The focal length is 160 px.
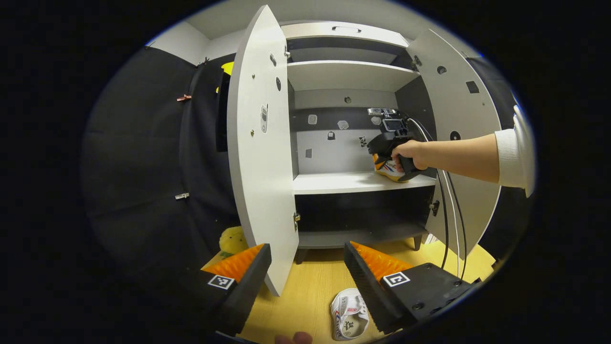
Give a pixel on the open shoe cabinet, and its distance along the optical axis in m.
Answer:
(353, 67), 0.379 m

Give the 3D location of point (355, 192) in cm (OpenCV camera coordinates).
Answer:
(22.9, 10.0, 65.5)

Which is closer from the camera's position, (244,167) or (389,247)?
(244,167)

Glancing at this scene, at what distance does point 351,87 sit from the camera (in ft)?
1.847

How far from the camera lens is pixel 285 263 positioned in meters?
0.284

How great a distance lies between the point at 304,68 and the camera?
1.310ft

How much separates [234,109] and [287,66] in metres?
0.398

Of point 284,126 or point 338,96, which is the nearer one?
point 284,126

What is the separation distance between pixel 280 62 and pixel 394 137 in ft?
1.177

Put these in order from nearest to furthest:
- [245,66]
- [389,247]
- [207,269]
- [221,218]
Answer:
[207,269] → [245,66] → [389,247] → [221,218]

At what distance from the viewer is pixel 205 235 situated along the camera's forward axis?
787mm

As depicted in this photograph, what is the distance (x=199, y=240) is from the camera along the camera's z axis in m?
0.743

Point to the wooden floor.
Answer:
(310,292)

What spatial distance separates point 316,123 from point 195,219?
96.9 centimetres

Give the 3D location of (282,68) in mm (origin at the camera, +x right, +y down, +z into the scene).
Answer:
(-59, -315, 310)

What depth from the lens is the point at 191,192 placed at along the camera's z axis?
2.469 feet

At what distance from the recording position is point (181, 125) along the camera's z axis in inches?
27.24

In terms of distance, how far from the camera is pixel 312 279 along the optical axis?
1.234ft

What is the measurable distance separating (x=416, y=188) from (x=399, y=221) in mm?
161
